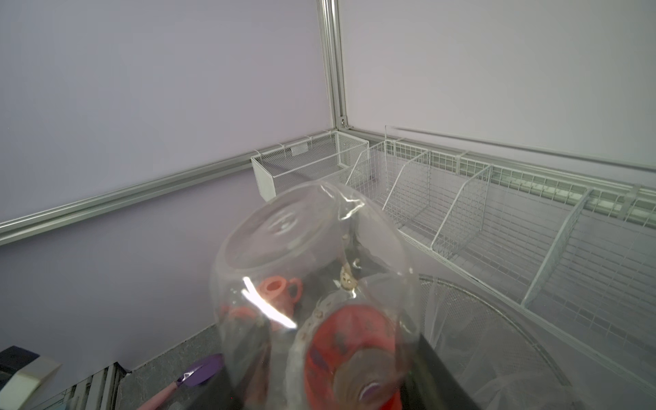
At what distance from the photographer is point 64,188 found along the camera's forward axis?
0.431m

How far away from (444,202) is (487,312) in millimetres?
240

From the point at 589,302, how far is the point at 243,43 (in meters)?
0.766

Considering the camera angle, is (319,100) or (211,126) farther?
(319,100)

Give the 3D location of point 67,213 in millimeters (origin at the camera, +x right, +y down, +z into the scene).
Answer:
(-496, 28, 431)

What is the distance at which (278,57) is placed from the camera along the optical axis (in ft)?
1.846

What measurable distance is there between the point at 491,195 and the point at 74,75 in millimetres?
749

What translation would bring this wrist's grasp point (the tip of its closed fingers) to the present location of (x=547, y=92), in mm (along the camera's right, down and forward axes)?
(281, -179, 204)

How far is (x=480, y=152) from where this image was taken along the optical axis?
0.395m

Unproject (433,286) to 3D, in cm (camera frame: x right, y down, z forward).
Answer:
(14.7, 11.9, 33.2)

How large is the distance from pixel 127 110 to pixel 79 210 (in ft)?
0.654

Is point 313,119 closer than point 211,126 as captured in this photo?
No

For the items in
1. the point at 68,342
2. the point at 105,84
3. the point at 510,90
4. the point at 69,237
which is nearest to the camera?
the point at 510,90

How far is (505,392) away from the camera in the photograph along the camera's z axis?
28.1 centimetres

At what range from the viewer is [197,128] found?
0.517 meters

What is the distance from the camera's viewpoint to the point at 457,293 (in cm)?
31.6

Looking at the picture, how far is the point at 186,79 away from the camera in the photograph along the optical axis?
0.480m

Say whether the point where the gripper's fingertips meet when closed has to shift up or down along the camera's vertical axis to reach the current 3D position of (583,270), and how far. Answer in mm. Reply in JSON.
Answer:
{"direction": "down", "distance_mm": 49}

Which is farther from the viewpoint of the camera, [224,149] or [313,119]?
[313,119]

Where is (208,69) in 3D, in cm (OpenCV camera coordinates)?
(-26.4, -25.8, 49.5)

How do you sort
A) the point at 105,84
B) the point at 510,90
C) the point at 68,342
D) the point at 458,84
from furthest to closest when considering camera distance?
the point at 68,342, the point at 105,84, the point at 458,84, the point at 510,90

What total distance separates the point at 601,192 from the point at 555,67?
153 millimetres

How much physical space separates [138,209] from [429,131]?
0.631 metres

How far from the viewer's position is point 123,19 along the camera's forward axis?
407 millimetres

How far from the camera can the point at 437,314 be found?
1.125ft

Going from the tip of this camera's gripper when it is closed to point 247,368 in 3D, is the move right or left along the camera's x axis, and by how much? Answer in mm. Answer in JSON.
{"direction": "left", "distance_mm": 26}

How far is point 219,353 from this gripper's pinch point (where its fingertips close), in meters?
0.628
